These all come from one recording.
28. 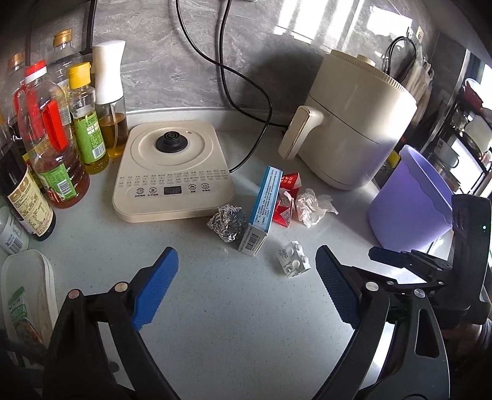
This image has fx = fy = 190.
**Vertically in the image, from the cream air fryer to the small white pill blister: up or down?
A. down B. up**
A

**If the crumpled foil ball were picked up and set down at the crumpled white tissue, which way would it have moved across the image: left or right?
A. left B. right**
B

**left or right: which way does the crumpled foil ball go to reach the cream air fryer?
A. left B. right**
B

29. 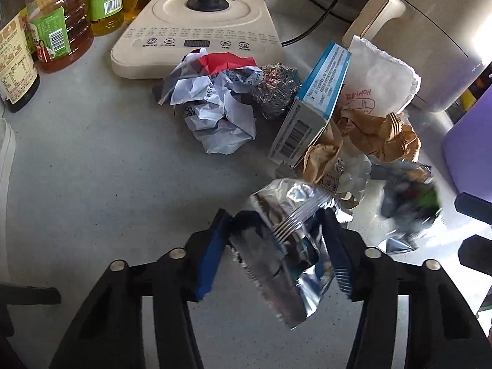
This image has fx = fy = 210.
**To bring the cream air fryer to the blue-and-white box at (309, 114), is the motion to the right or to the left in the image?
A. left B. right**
A

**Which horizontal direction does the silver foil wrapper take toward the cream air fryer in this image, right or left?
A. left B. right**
B

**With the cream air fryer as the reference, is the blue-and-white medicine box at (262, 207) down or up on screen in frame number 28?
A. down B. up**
A

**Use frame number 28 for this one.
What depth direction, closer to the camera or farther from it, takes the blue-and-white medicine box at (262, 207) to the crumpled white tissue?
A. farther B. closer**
A

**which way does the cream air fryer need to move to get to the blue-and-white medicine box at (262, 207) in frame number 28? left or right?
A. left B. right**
A

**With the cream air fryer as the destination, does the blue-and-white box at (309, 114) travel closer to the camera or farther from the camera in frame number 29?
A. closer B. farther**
B

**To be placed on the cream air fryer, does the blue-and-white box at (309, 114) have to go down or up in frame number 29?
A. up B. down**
A

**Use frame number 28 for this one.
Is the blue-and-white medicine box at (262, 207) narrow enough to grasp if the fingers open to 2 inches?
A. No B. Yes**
B

